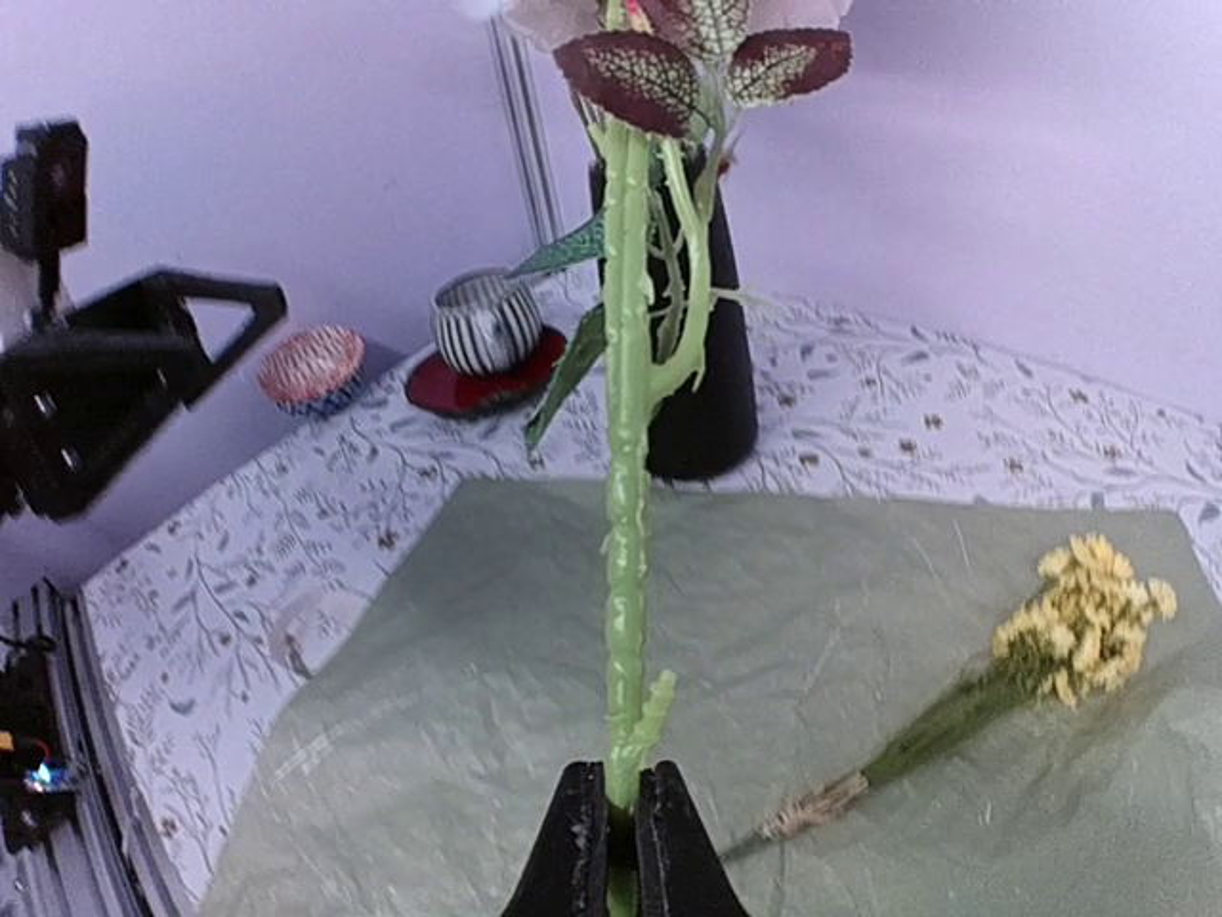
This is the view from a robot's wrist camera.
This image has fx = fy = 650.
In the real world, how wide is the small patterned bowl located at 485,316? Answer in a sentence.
A gripper closing on the small patterned bowl located at 485,316 needs an opening of about 0.097 m.
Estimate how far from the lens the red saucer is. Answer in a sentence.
Seen from the camera, the red saucer lies at a depth of 0.581 m.
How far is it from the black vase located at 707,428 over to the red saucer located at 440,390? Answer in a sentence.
A string stretched from the black vase located at 707,428 to the red saucer located at 440,390 would measure 0.278 m.
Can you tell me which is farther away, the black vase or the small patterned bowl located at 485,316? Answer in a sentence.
Between the black vase and the small patterned bowl located at 485,316, the more distant from the lens is the small patterned bowl.
